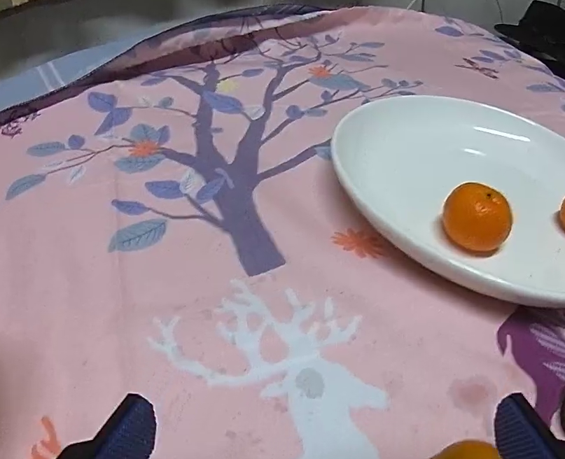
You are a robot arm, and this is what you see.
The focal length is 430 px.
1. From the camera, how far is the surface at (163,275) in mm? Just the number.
246
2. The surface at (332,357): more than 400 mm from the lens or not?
no
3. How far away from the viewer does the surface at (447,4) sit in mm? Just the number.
1150
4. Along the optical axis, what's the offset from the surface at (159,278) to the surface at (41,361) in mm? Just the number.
-47
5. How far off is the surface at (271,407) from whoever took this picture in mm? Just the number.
186
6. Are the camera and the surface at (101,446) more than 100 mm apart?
no
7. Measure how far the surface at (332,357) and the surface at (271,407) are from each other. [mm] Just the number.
41
